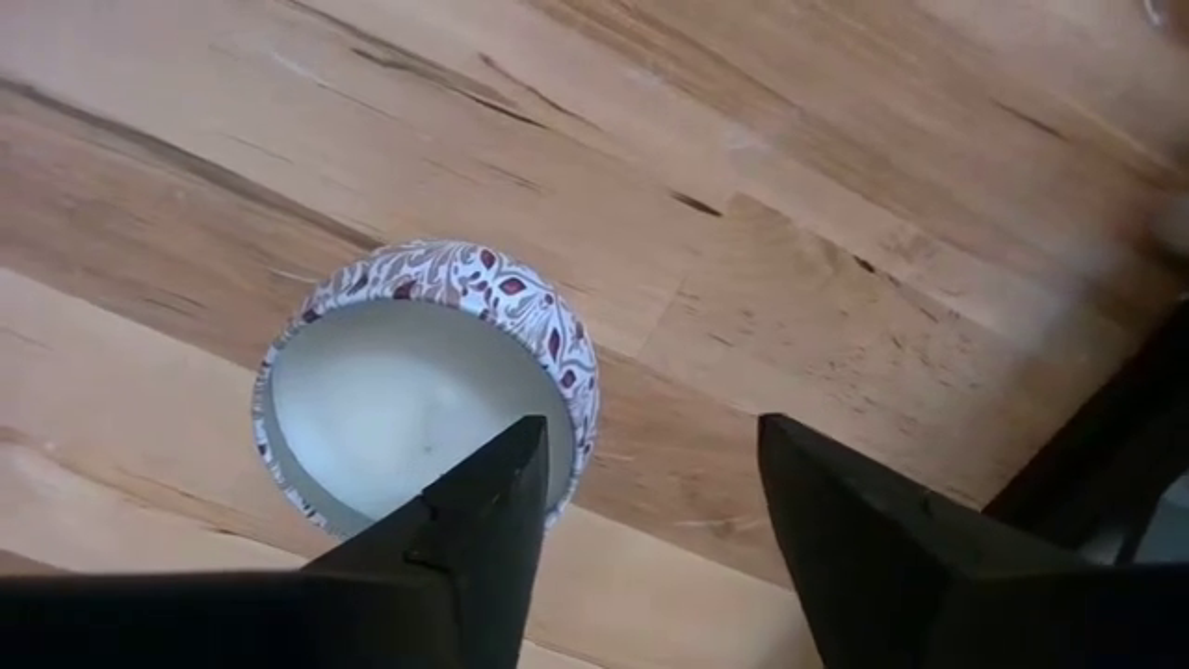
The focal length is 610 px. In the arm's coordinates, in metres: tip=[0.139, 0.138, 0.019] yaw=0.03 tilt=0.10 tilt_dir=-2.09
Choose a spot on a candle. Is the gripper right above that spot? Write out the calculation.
Candle: at (405, 381)
Spot straight below the gripper: (661, 348)
Gap right in the picture ≈ -0.047 m
Gap up in the picture ≈ 0.008 m, after correcting for the viewing angle (in raw pixels, the point is below the landing spot)
Picture right, in the arm's axes = (cos(yaw), sin(yaw)) = (cos(0.03), sin(0.03)) = (1.000, 0.030)
Picture up, in the arm's axes = (-sin(yaw), cos(yaw)) = (-0.030, 1.000)
Move = gap right * picture right + gap up * picture up = -0.047 * (1.000, 0.030) + 0.008 * (-0.030, 1.000) = (-0.047, 0.007) m
Target = tip + move = (0.139, 0.138) + (-0.047, 0.007) = (0.092, 0.145) m
Length of the move = sqrt((-0.047)^2 + 0.007^2) = 0.048 m
Lined up (within 0.02 m)? 0.048 >= 0.02, so no
